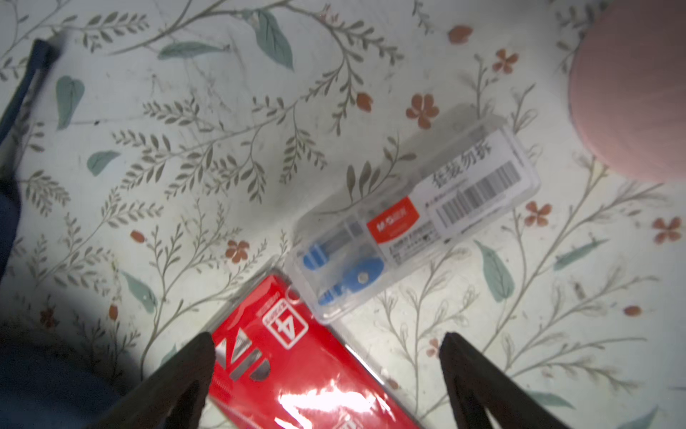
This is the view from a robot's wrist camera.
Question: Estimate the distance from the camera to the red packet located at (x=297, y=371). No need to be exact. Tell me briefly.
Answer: About 14 cm from the camera.

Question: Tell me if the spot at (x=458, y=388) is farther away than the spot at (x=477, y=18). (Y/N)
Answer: N

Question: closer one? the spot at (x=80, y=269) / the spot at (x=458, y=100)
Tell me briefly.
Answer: The spot at (x=458, y=100), by the look of it.

